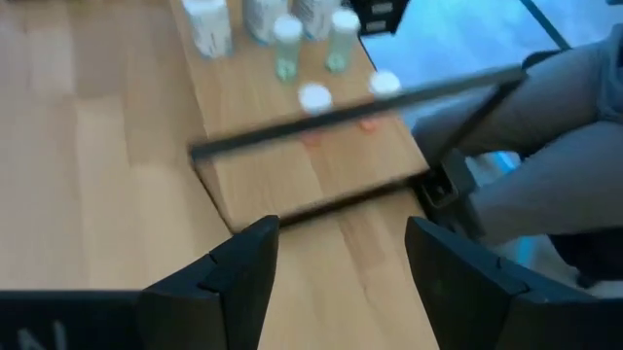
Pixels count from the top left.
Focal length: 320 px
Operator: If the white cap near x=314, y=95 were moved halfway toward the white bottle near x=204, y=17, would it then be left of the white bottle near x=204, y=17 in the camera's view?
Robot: no
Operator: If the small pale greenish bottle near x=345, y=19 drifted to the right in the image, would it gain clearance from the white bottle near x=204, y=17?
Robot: yes
